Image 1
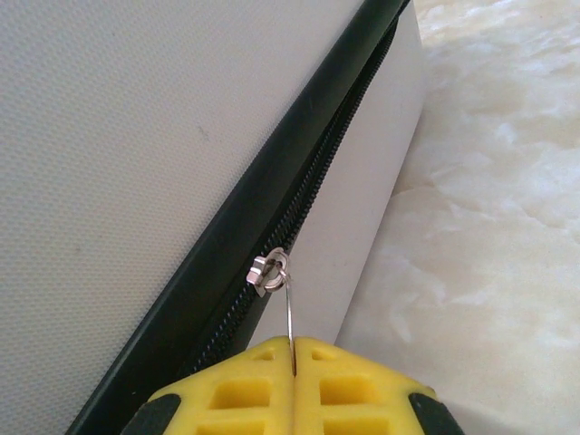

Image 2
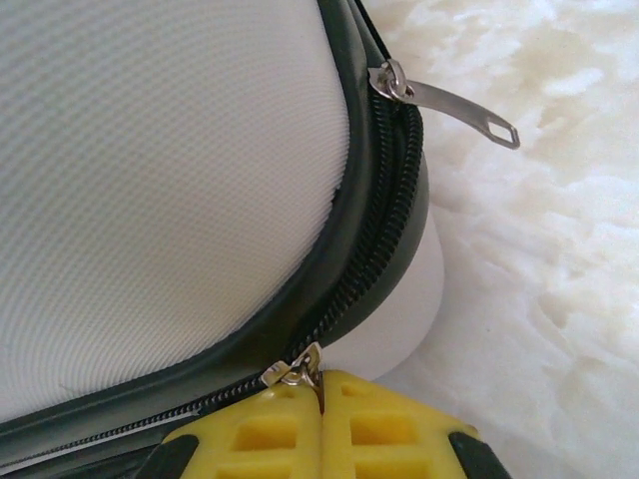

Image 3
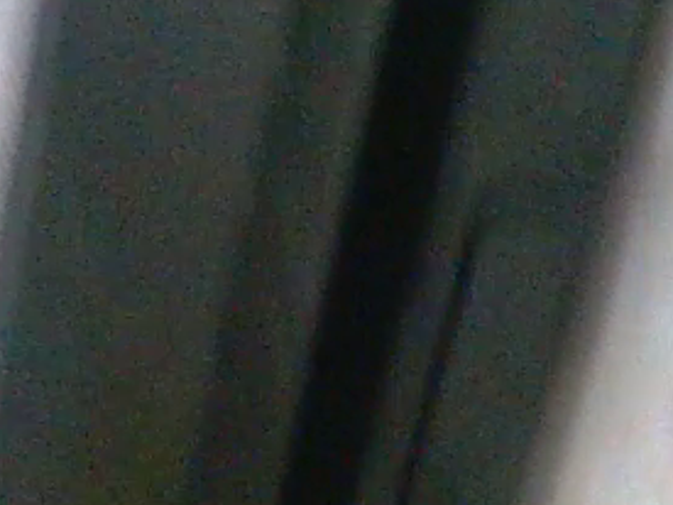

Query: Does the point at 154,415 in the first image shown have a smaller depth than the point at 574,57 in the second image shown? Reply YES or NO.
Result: YES.
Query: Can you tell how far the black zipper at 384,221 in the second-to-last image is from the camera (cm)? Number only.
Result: 8.8
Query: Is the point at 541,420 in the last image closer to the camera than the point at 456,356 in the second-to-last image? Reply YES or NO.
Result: YES.
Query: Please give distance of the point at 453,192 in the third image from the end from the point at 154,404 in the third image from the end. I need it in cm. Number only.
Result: 18.9
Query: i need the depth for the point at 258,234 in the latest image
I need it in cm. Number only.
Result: 8.3
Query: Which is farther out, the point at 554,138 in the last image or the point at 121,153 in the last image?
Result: point at 554,138 in the last image
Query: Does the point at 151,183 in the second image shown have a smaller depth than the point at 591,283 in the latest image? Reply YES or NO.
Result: YES.
